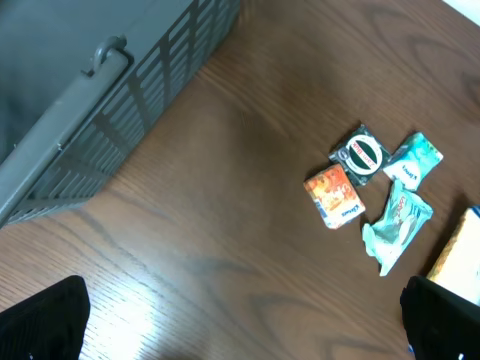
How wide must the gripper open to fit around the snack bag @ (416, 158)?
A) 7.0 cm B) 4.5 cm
A)

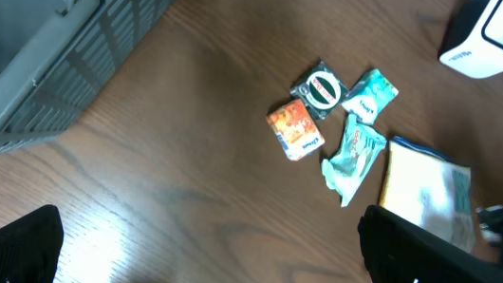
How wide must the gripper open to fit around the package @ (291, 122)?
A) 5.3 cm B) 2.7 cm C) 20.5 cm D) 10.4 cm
A)

